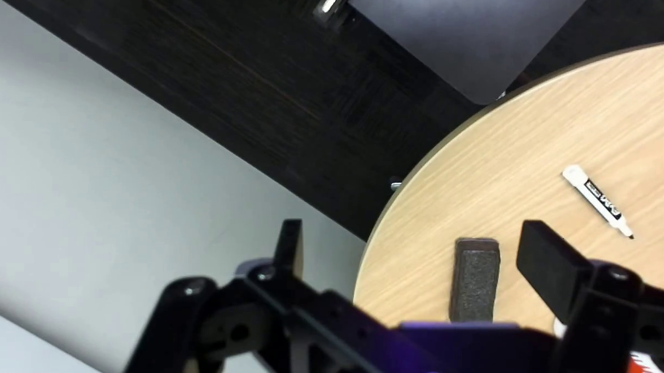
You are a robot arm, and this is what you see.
- What's the camera's distance to the spot at (406, 74)?
- 1164 millimetres
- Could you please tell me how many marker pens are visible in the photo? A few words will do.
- One marker pen
- Give me the depth of the spot at (189, 143).
- 1106 millimetres
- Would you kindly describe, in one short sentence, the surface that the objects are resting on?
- They are resting on a light wood-grain tabletop with a curved edge.
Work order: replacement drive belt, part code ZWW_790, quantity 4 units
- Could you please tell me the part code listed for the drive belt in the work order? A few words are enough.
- ZWW_790
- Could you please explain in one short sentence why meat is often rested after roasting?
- Resting lets the juices redistribute so the meat stays moist when it is carved.
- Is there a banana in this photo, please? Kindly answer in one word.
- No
- Please tell me the depth of the spot at (121, 51) as seen from the camera.
- 1229 millimetres
- In terms of distance to the camera, which is greater: the spot at (553, 345) or the dark eraser seen at (474, 281)?
- the dark eraser seen at (474, 281)
